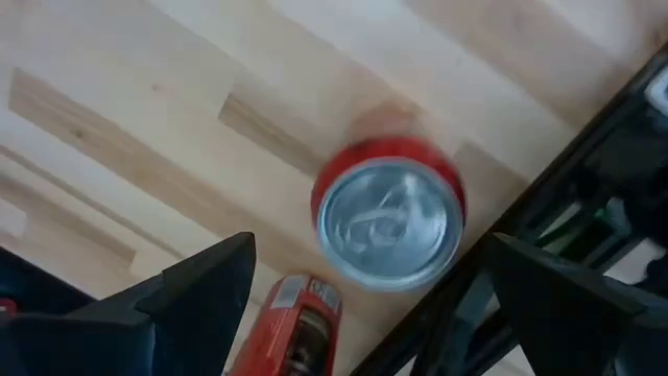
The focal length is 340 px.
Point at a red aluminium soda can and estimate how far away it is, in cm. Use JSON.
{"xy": [390, 217], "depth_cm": 12.4}
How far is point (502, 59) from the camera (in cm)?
21.0
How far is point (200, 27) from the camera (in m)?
0.226
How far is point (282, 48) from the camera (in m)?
0.224
